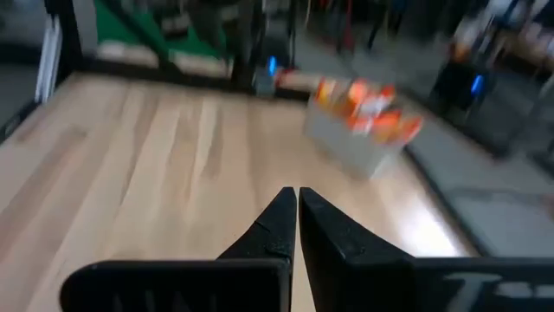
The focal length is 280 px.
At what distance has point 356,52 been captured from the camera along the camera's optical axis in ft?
13.606

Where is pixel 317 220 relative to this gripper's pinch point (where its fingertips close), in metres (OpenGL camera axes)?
(0.001, 0.001, 0.033)

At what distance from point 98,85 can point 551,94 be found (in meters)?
3.555

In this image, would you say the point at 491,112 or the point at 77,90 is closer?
the point at 77,90

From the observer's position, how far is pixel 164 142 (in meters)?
0.479

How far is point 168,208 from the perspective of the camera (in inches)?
15.00

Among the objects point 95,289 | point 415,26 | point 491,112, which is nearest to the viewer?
point 95,289

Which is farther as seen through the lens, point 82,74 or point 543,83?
point 543,83

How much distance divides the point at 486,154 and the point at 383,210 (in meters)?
2.802

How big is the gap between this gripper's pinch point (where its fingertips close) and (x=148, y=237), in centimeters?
29.7

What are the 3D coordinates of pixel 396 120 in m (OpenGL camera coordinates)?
(0.221, 0.062, -0.509)

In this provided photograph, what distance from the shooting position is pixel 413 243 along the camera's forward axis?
0.431 metres

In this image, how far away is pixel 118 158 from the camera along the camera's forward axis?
42.8cm

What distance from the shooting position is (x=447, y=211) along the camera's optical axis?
0.510m

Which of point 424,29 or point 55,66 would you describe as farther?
point 424,29

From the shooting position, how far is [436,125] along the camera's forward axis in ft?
9.472

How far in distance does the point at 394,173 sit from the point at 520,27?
12.108 ft

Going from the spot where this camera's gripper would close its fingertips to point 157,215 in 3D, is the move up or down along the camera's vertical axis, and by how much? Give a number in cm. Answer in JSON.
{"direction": "down", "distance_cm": 6.1}

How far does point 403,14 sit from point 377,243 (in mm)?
5990

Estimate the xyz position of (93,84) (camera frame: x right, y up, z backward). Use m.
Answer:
(-0.367, 0.141, -0.564)

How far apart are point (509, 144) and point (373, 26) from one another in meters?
2.786

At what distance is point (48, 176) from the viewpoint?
37.4 cm

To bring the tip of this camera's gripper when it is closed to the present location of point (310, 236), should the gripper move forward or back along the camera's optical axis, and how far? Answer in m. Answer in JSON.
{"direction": "back", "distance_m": 0.027}

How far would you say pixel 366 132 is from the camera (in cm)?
51.2

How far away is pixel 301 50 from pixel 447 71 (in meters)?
1.769

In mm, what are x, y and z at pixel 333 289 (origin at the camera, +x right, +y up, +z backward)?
(14, -31, -65)

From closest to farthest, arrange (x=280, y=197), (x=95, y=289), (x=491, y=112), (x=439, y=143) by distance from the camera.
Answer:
(x=95, y=289), (x=280, y=197), (x=439, y=143), (x=491, y=112)
